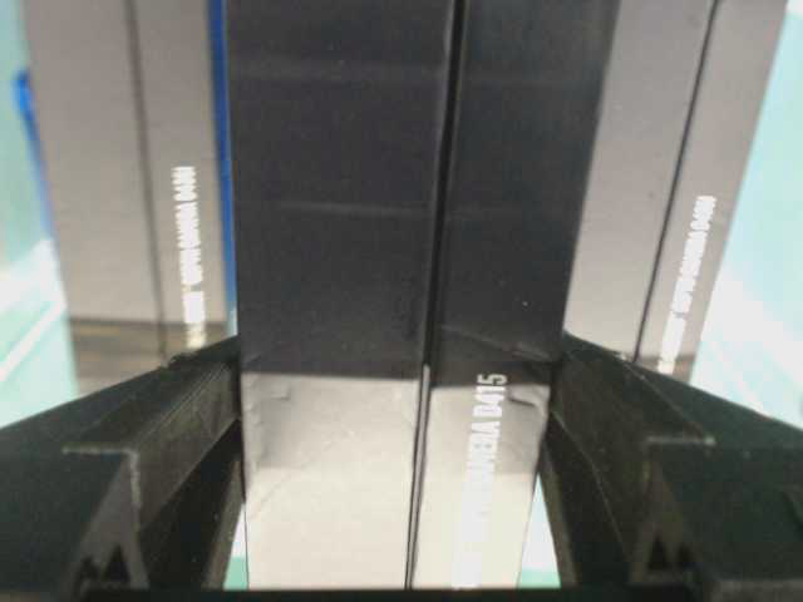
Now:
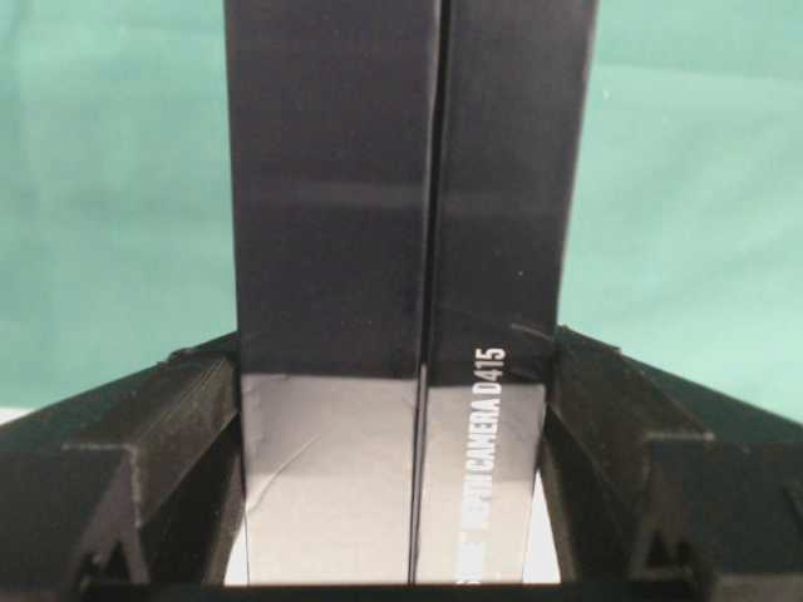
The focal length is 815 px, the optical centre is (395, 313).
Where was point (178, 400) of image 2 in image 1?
on the gripper
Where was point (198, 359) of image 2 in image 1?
on the gripper
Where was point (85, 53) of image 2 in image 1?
hidden
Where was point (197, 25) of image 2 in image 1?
hidden
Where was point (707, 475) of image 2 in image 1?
on the gripper
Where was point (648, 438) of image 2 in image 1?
on the gripper
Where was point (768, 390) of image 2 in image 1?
out of view
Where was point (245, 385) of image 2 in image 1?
moved
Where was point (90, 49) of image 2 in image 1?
hidden
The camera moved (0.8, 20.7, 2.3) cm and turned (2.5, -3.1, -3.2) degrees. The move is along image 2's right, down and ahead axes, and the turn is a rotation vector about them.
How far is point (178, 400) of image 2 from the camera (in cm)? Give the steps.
Match in image 1: it moves with the camera, so can't triangulate
Depth by eye ≈ 10.8 cm
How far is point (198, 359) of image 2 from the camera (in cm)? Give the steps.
Match in image 1: it moves with the camera, so can't triangulate
Depth by eye ≈ 12.6 cm
